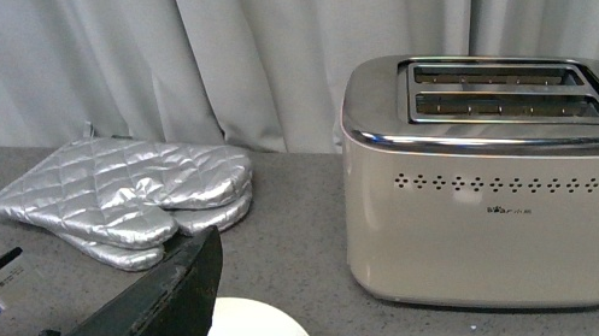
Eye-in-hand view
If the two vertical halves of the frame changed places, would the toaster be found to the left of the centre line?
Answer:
Yes
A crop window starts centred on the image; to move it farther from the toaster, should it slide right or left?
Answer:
Left
